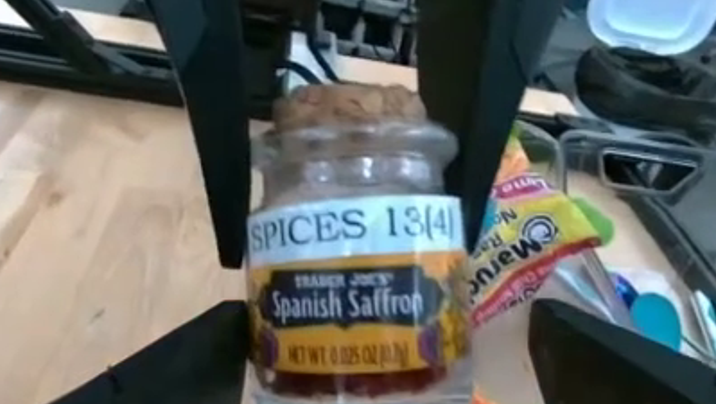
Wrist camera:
1. The jar at column 356, row 263 is how far from the camera, in centimetres?
about 9.2 cm
2. Between the jar at column 356, row 263 and the surface at column 691, row 40, how far is it, in centimetres?
about 227.1 cm
3. how far away is the surface at column 427, row 361 from the camera in this shot
(in centimetres)
about 9.2 cm
